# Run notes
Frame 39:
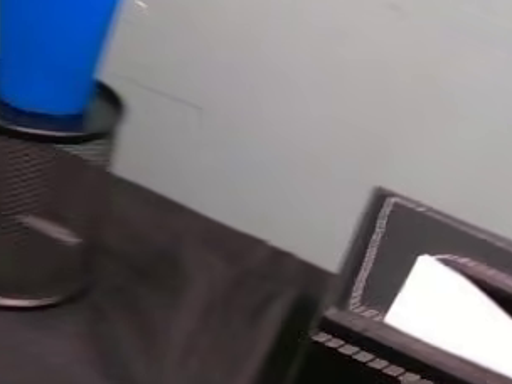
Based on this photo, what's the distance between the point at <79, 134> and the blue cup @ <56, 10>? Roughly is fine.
Roughly 52 millimeters.
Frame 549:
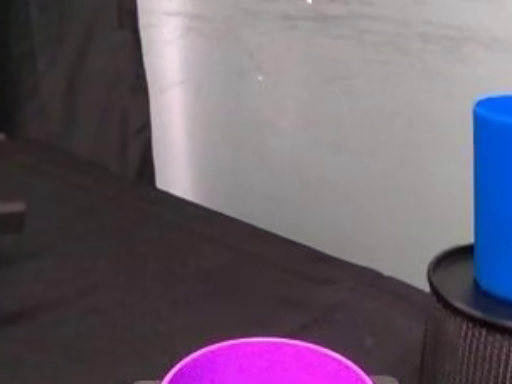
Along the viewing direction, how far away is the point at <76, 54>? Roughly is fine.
Roughly 965 millimeters.
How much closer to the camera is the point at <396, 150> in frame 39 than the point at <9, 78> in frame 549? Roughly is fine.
206 millimeters.
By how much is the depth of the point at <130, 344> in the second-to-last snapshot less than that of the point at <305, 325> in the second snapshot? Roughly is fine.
135 millimeters.
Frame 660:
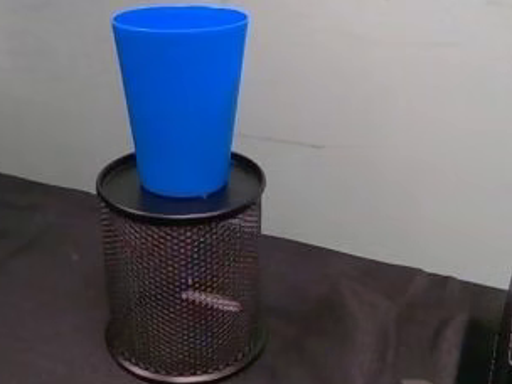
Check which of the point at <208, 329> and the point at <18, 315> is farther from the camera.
The point at <18, 315>.
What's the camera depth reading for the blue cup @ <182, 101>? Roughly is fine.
Roughly 288 millimeters.
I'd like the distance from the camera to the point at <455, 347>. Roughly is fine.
Roughly 368 millimeters.
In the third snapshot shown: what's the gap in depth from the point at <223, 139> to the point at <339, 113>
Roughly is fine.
Roughly 434 millimeters.
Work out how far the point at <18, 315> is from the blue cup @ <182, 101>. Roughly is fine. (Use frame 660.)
Roughly 181 millimeters.
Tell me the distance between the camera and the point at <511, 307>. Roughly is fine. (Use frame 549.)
Roughly 290 millimeters.
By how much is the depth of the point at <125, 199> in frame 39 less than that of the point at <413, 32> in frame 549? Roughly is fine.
350 millimeters.
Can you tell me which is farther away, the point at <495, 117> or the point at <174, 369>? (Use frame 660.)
The point at <495, 117>.
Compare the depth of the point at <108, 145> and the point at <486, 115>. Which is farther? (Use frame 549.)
The point at <108, 145>.
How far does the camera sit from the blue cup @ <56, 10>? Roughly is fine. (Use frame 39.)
Roughly 266 millimeters.
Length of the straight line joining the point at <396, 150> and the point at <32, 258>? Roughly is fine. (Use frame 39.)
Roughly 481 millimeters.
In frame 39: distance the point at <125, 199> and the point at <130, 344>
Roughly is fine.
Roughly 136 millimeters.
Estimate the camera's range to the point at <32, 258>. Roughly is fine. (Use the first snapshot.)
Roughly 305 millimeters.
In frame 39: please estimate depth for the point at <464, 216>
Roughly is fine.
Roughly 713 millimeters.
